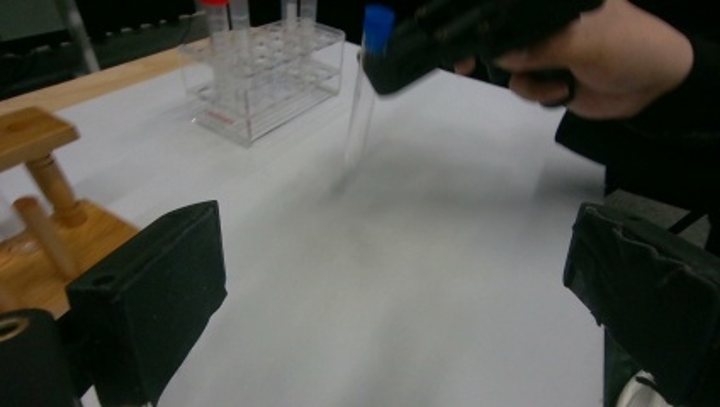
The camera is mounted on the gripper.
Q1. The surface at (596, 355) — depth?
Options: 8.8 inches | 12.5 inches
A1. 8.8 inches

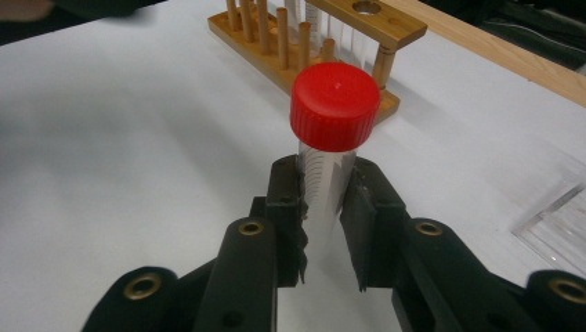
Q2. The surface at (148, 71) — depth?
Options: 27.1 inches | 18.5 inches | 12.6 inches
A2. 12.6 inches

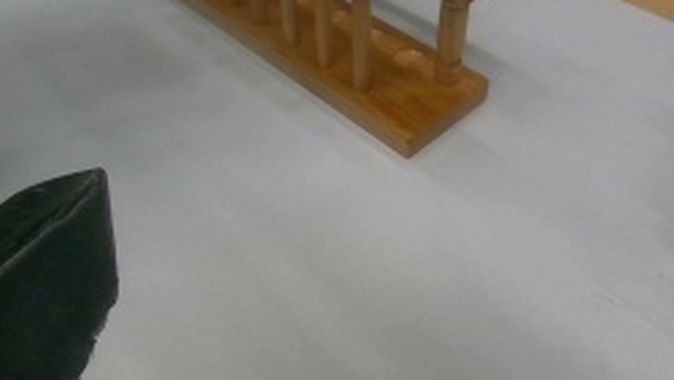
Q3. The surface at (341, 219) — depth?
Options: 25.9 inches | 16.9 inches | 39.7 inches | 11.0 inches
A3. 11.0 inches

